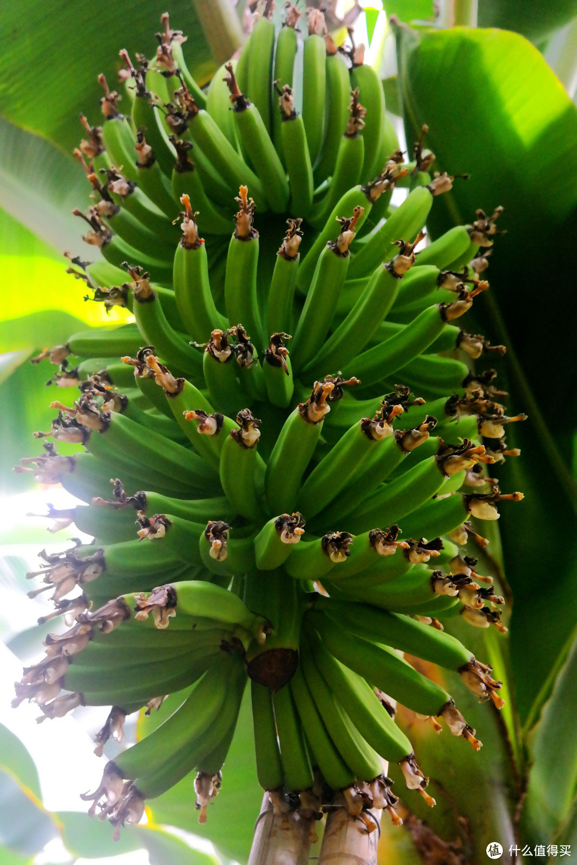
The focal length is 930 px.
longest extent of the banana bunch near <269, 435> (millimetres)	794
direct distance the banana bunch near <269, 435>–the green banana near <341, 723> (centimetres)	30
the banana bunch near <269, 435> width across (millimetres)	489
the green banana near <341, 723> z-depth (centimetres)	89
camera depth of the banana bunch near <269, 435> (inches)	38
